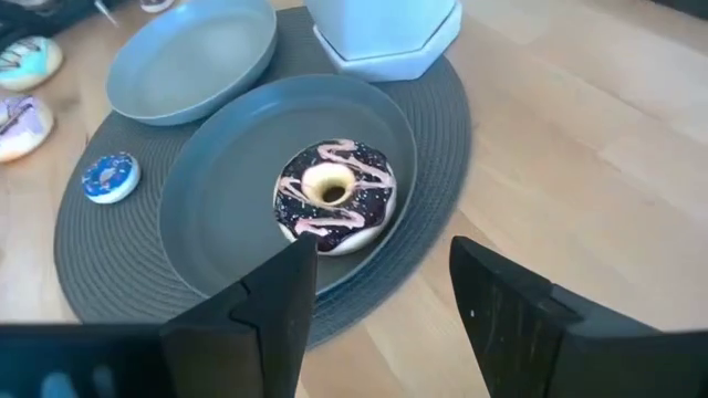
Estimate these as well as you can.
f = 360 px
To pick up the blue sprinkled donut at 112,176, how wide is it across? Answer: About 50 millimeters across.
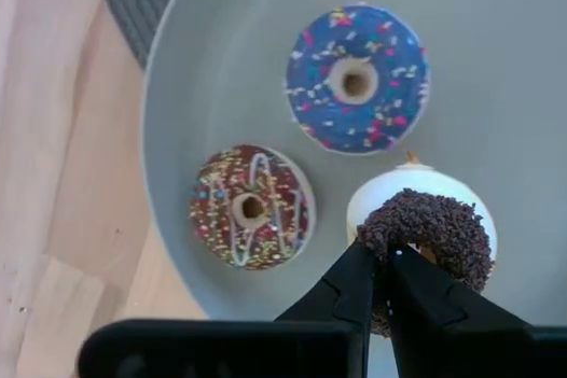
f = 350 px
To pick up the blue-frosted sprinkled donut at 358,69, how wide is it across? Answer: About 46 millimeters across.
